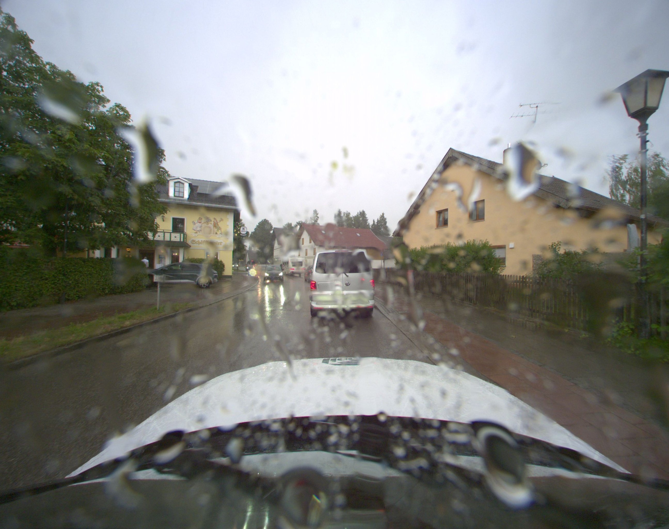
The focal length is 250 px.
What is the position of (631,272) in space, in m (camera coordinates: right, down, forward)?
(4.74, 0.15, 4.06)

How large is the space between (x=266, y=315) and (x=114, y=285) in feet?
27.7

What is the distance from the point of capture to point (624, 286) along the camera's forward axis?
4.12 meters

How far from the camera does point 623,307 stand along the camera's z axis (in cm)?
415

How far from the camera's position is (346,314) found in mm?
6664

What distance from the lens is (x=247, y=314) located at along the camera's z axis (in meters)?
7.93

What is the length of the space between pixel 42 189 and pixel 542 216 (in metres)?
18.6

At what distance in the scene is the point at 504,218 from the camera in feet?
43.0

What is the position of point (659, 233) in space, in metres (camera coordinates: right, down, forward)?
(4.72, -0.44, 3.69)

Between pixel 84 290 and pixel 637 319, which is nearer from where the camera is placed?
pixel 637 319

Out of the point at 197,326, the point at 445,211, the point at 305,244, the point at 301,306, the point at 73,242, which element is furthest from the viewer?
the point at 305,244

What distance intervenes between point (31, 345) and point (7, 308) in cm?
479

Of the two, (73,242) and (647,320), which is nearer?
(647,320)

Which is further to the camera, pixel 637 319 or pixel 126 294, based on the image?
pixel 126 294

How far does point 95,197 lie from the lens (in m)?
8.57

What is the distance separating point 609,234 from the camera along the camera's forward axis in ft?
40.7

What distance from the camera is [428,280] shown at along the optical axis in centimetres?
1140

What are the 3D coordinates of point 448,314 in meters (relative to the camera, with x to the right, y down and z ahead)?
(3.07, 1.42, 7.02)

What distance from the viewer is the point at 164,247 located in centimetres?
2196

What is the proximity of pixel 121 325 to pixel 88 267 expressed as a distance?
567cm

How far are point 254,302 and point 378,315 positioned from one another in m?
6.28

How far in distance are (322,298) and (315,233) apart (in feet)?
135

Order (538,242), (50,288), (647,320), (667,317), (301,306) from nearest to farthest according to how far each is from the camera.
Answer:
(667,317) → (647,320) → (301,306) → (50,288) → (538,242)
